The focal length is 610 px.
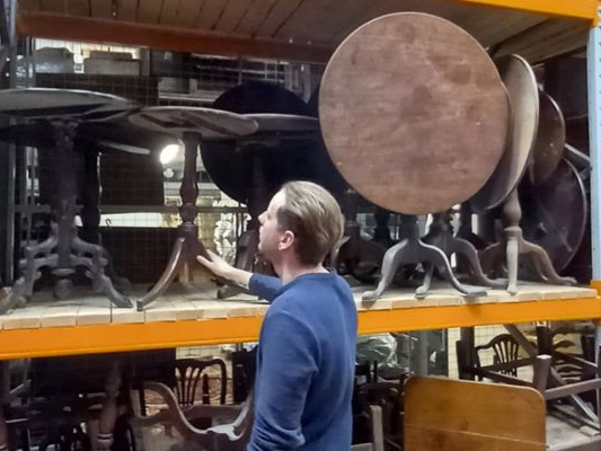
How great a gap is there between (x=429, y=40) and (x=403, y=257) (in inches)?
23.7

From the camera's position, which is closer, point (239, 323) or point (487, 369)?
point (239, 323)

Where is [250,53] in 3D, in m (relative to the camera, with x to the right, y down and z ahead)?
(-0.19, -0.68, 2.38)

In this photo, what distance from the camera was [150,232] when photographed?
7.56 ft

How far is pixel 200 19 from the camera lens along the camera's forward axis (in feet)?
7.05

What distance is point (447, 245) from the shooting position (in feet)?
6.01

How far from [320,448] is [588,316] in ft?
3.62

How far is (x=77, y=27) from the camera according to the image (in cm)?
214

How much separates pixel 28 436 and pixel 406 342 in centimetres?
222

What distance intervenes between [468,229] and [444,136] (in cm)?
58

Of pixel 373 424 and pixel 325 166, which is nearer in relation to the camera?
pixel 373 424

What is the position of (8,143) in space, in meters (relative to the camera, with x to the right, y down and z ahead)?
(-0.94, -0.26, 1.96)

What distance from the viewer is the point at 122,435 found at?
1.78 m

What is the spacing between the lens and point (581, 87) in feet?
7.23

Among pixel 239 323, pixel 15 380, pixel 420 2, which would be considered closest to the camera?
pixel 239 323

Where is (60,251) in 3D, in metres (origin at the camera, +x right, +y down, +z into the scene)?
(-0.58, 0.06, 1.46)

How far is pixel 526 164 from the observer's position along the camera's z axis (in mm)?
1765

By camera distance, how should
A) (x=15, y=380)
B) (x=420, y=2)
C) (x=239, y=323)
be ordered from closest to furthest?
(x=239, y=323)
(x=420, y=2)
(x=15, y=380)

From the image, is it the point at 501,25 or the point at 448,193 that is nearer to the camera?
the point at 448,193

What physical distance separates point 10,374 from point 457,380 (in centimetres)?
163

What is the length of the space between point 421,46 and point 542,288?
0.86m

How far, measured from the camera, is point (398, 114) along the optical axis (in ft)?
5.26

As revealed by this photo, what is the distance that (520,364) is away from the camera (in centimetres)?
206
